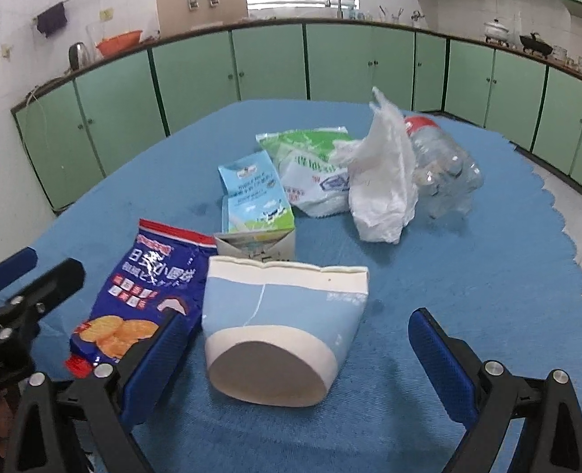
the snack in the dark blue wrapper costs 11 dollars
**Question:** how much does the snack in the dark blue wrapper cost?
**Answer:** it costs 11 dollars.

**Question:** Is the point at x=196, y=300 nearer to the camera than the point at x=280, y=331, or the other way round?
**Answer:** The closer one is the point at x=280, y=331.

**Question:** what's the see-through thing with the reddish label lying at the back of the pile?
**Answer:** a plastic bottle

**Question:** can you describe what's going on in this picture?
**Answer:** a bunch of packaging and what looks like trash is grouped together on a blue surface, including snack wrappers, a plastic bottle and a crumpled white piece. black gripper parts poke in at the edges, and there are pale green panels in the background.

